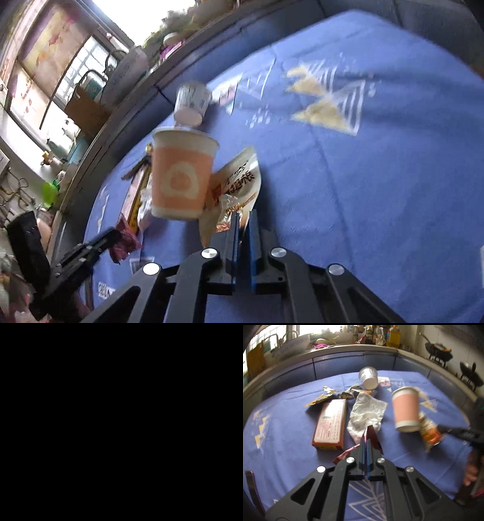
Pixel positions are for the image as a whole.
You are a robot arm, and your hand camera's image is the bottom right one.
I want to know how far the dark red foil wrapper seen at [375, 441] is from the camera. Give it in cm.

13.0cm

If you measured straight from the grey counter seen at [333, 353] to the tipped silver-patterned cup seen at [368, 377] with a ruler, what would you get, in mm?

415mm

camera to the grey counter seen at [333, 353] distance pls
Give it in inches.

17.9in

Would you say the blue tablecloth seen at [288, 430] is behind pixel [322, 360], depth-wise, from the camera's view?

no

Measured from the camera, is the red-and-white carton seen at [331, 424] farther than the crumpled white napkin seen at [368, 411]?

no

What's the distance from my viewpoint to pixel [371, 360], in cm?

64.0cm

